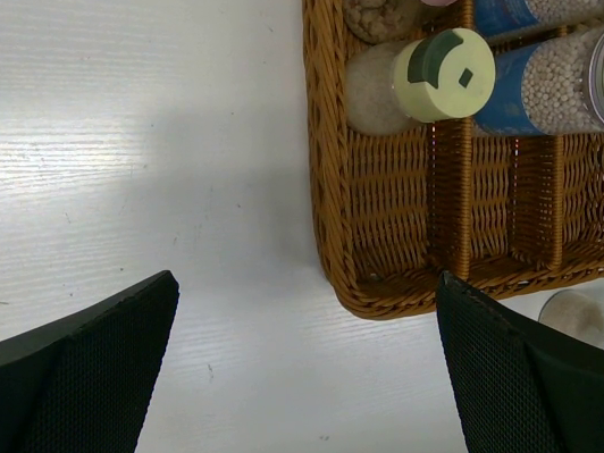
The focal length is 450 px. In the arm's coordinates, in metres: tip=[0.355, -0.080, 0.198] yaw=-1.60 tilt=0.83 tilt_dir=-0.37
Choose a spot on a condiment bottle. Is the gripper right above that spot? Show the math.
Condiment bottle: pixel (403, 84)
Going straight down, the gripper lands at: (225, 221)
Offset right in the picture: about 0.084 m
Offset up in the picture: about 0.083 m
Picture right, in the arm's axes = (cos(yaw), sin(yaw)) = (cos(-1.60), sin(-1.60)) = (-0.029, -1.000)
Picture up, in the arm's axes = (-sin(yaw), cos(yaw)) = (1.000, -0.029)
Move = offset right * picture right + offset up * picture up = 0.084 * (-0.029, -1.000) + 0.083 * (1.000, -0.029) = (0.081, -0.086) m
Goal = tip + move = (0.355, -0.080) + (0.081, -0.086) = (0.436, -0.166) m
Length of the move = sqrt(0.081^2 + (-0.086)^2) = 0.118 m
Lined up (within 0.02 m)? 0.118 >= 0.02, so no
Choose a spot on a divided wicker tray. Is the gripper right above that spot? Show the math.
Divided wicker tray: pixel (542, 212)
Going straight down, the gripper lands at: (225, 221)
Offset right in the picture: about 0.247 m
Offset up in the picture: about 0.005 m
Picture right, in the arm's axes = (cos(yaw), sin(yaw)) = (cos(-1.60), sin(-1.60)) = (-0.029, -1.000)
Picture up, in the arm's axes = (-sin(yaw), cos(yaw)) = (1.000, -0.029)
Move = offset right * picture right + offset up * picture up = 0.247 * (-0.029, -1.000) + 0.005 * (1.000, -0.029) = (-0.002, -0.247) m
Goal = tip + move = (0.355, -0.080) + (-0.002, -0.247) = (0.353, -0.327) m
Length of the move = sqrt((-0.002)^2 + (-0.247)^2) = 0.247 m
Lined up (within 0.02 m)? 0.247 >= 0.02, so no
